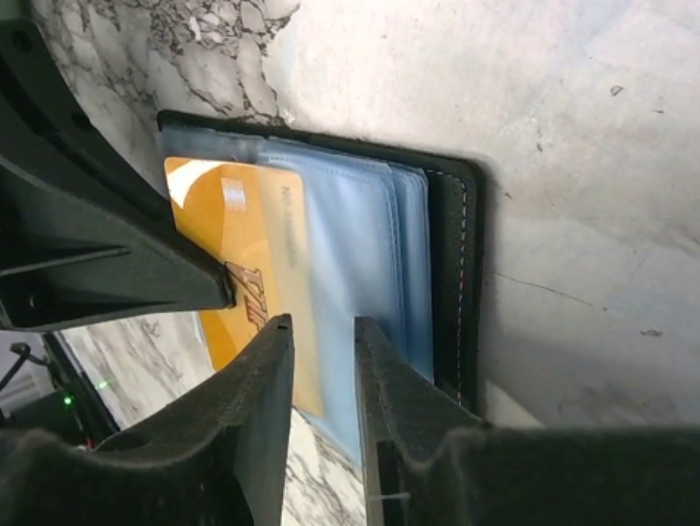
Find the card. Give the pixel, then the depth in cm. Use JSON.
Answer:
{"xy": [225, 234], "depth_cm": 18.5}

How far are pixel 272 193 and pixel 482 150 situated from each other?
67 mm

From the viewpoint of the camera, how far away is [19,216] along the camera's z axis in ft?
0.638

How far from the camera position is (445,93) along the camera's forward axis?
0.405 feet

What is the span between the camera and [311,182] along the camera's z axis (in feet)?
0.497

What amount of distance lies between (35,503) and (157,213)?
0.533ft

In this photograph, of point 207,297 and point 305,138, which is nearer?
point 305,138

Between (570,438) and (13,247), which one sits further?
(13,247)

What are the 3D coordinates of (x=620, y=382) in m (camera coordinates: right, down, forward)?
(0.054, 0.024, 0.115)

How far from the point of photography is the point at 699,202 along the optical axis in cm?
9.2

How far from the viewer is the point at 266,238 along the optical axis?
174 mm

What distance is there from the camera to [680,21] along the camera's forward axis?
86 mm

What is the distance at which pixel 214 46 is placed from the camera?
0.613 feet

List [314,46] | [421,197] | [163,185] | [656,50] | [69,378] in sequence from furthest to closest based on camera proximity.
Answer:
[69,378], [163,185], [314,46], [421,197], [656,50]

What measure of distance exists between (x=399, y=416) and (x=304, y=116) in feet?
0.339

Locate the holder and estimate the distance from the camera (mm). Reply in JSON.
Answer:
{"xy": [372, 263], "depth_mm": 145}

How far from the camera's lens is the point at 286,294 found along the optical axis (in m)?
0.177

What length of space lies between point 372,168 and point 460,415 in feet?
0.223

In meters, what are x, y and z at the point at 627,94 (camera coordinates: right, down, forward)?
(0.046, -0.028, 0.095)
